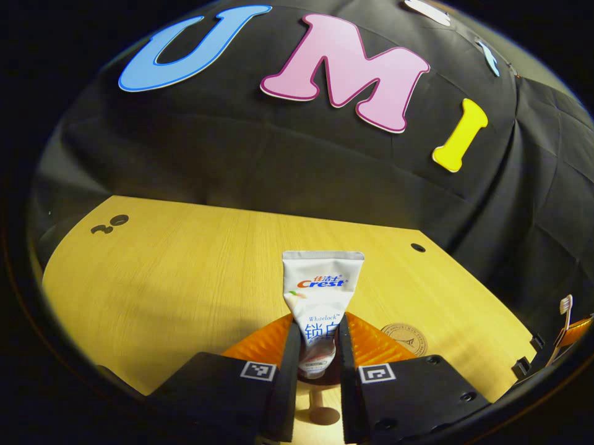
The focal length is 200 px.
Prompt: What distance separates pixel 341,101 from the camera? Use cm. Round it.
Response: Relative to the camera, pixel 341,101 sits at a depth of 34cm.

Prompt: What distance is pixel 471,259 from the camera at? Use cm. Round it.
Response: Pixel 471,259 has a depth from the camera of 64cm.

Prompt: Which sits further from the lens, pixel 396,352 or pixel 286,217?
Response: Of pixel 286,217 and pixel 396,352, the one farther from the camera is pixel 286,217.

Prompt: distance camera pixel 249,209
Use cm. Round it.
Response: Pixel 249,209 sits 51cm from the camera.

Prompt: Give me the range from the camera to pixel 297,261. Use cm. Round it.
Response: From the lens, pixel 297,261 is about 11cm away.

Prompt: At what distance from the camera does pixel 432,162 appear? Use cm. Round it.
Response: Pixel 432,162 lies at roughly 46cm from the camera.

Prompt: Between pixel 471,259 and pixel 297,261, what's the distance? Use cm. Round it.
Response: The segment joining pixel 471,259 and pixel 297,261 has a length of 97cm.

